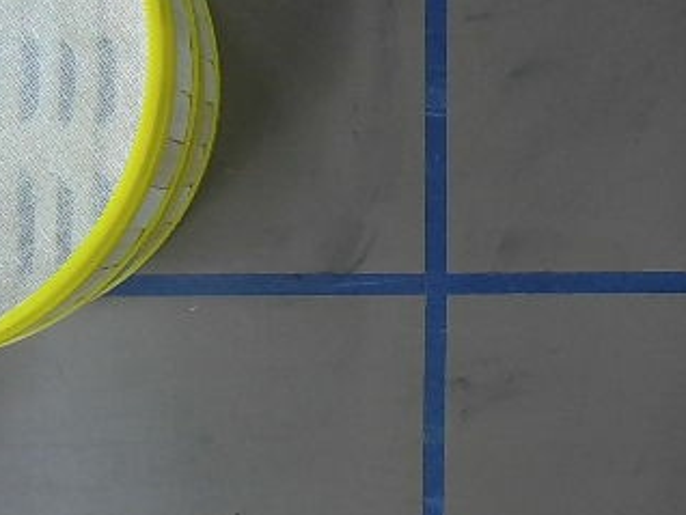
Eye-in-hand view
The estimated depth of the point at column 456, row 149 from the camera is 452 mm.
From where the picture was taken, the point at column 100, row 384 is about 463 mm away.
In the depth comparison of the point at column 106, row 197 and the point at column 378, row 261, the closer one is the point at column 106, row 197.
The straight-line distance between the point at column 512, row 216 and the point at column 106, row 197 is 185 mm.
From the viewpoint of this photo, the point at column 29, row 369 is 462 mm away.
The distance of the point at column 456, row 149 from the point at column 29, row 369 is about 220 mm.
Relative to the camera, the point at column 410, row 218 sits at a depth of 455 mm.
